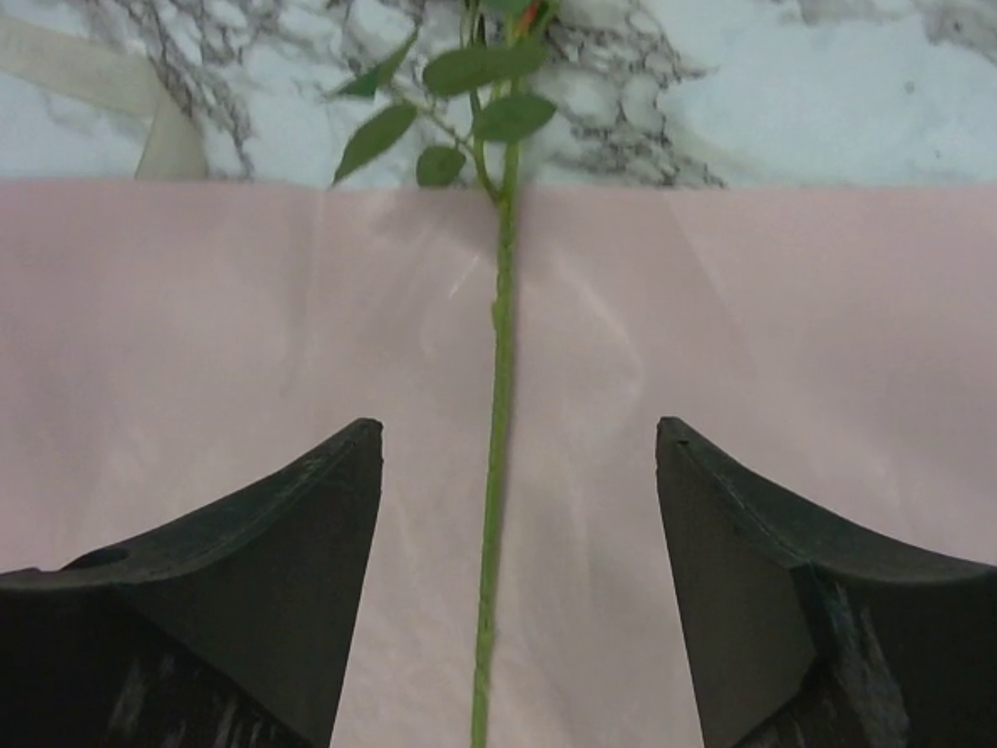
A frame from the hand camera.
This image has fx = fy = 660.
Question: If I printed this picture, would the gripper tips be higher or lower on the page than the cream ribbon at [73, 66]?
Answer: lower

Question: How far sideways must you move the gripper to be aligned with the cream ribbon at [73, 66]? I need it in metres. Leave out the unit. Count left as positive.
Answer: 0.210

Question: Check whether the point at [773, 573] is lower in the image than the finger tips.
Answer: yes

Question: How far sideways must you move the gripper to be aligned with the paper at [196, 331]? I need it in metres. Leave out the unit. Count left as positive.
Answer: 0.142

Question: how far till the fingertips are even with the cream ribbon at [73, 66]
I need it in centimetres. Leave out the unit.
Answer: 21.5

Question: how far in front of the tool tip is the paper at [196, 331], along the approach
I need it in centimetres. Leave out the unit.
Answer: 10.6

